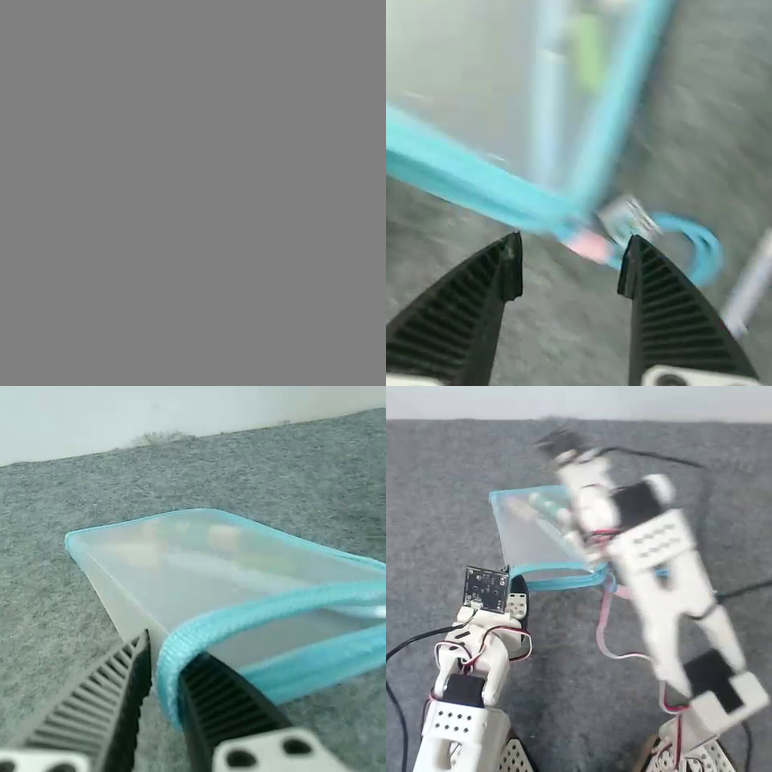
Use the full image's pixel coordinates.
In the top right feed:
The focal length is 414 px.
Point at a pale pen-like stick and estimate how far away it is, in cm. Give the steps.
Location: (754, 279)
Edges: (740, 276), (766, 289)
Size in the image = √((766 - 740)² + (289 - 276)²) = 29 px
Physical size ≈ 2.1 cm
Distance from the camera = focal length × physical size / size in the image = 414 × 2.1 / 29 = 30.0 cm
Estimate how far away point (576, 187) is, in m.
0.20
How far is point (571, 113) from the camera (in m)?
0.22
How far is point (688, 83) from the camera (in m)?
0.27
